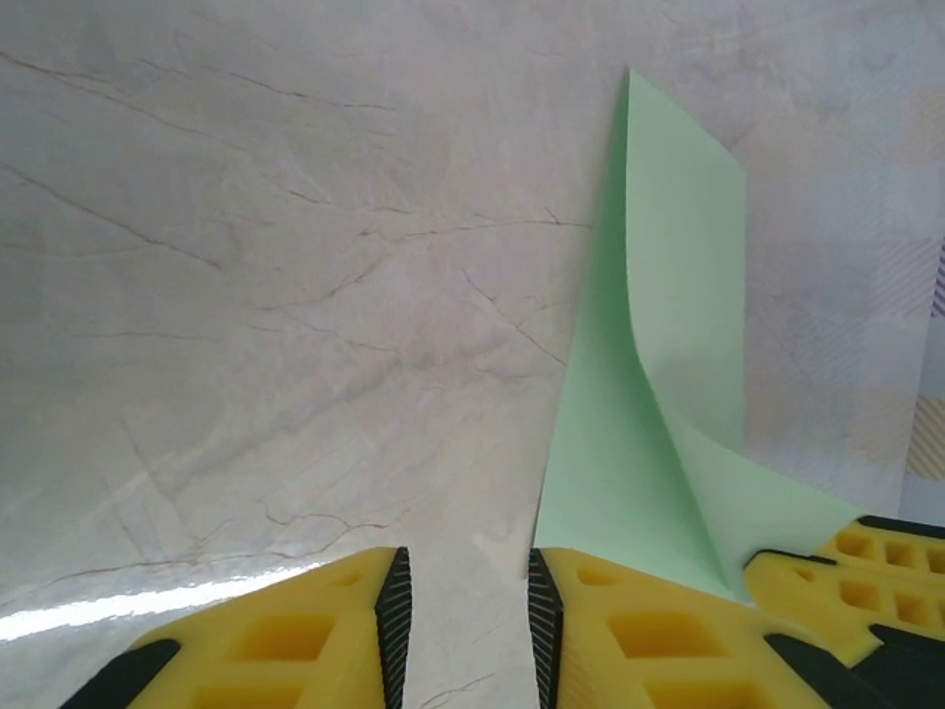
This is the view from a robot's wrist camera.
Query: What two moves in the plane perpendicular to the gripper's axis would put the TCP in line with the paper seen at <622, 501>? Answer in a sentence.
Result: It's 66 mm to the right and 89 mm down.
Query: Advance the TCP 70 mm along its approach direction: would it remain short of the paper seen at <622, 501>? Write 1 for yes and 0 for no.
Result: 1
